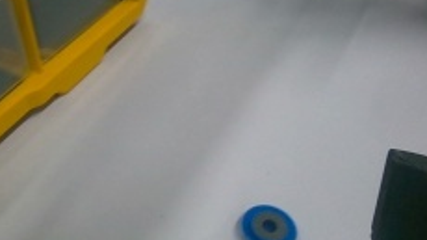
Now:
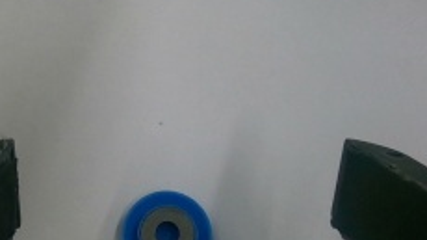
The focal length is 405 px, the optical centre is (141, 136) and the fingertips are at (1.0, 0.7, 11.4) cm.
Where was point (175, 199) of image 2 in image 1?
[275, 210]
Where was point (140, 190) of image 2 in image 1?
[251, 205]
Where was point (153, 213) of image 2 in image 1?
[260, 214]
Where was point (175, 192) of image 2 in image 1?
[274, 206]
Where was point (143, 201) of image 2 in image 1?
[254, 208]
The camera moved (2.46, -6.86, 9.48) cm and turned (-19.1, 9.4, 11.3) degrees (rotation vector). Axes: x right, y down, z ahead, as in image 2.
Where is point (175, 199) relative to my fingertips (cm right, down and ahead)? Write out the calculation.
Same point in image 1: (275, 210)
Lens distortion: small
Without the rotation = (275, 210) rotated by (19.1, -9.4, -11.3) degrees = (203, 54)
Disparity in y = 54 - 199 = -145 px
Pixels from centre = 54 - 136 = -82 px
Depth = (focal length * move down - pixels from centre * move ahead) / disparity = (405 * (-6.86) - (-82) * 9.48) / (-145) = (-2778.3 - (-777.36)) / (-145) = -2000.94 / (-145) = 13.8 cm
Right of the camera = (x - centre x) * depth / focal length = (175 - 141) * 13.8 / 405 = 1.2 cm
Down from the camera = (y - centre y) * depth / focal length = (199 - 136) * 13.8 / 405 = 2.1 cm
From the fingertips = (right, down, depth) - fingertips = (1.2, 2.1, 13.8) - (1.0, 0.7, 11.4) = (0.2, 1.4, 2.4) cm
Between the fingers? no
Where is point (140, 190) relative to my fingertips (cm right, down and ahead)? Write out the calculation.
Same point in image 1: (251, 205)
Lens distortion: small
Without the rotation = (251, 205) rotated by (19.1, -9.4, -11.3) degrees = (180, 53)
Disparity in y = 53 - 190 = -137 px
Pixels from centre = 53 - 136 = -83 px
Depth = (focal length * move down - pixels from centre * move ahead) / disparity = (405 * (-6.86) - (-83) * 9.48) / (-137) = (-2778.3 - (-786.84)) / (-137) = -1991.46 / (-137) = 14.5 cm
Right of the camera = (x - centre x) * depth / focal length = (140 - 141) * 14.5 / 405 = 0.0 cm
Down from the camera = (y - centre y) * depth / focal length = (190 - 136) * 14.5 / 405 = 1.9 cm
From the fingertips = (right, down, depth) - fingertips = (0.0, 1.9, 14.5) - (1.0, 0.7, 11.4) = (-1.0, 1.2, 3.1) cm
Between the fingers? no
